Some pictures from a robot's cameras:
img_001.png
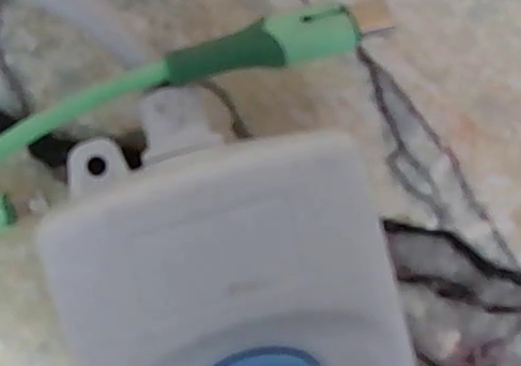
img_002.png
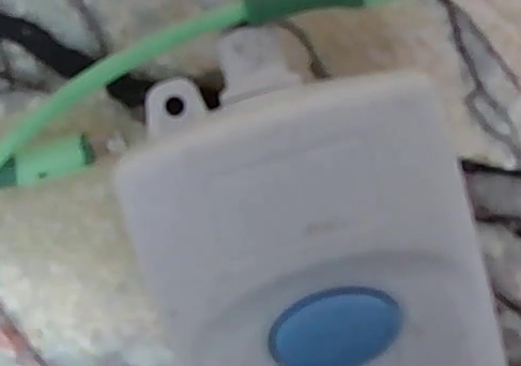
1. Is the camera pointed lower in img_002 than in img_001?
Yes
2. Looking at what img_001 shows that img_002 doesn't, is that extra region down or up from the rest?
Up
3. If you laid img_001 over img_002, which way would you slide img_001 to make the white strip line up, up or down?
Up
